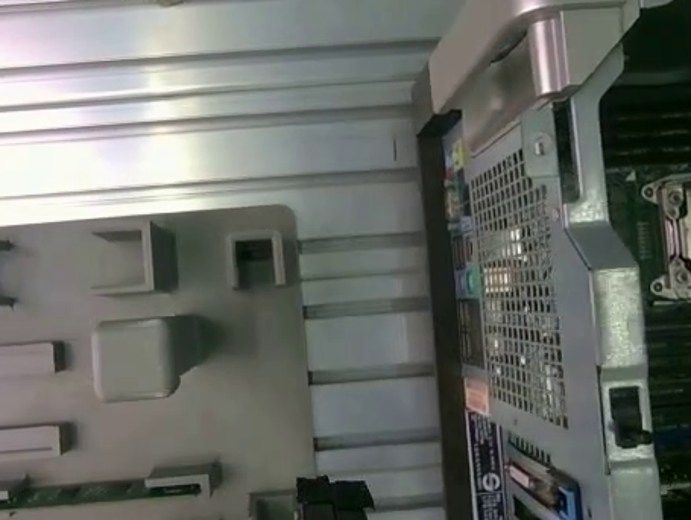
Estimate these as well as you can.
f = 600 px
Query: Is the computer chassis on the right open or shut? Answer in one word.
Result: Open
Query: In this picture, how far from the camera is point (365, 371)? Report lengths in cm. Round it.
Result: 36 cm
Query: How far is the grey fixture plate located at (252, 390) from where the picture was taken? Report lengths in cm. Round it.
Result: 35 cm
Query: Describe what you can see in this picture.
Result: A grey plate with raised holders, one of them gripping a green circuit board, lies on a ribbed metal surface beside an open metal computer chassis with a perforated panel.
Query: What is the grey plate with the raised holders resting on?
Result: A ribbed metal surface
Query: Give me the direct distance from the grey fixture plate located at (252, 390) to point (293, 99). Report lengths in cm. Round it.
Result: 18 cm
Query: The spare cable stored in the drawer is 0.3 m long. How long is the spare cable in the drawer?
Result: 0.3 m
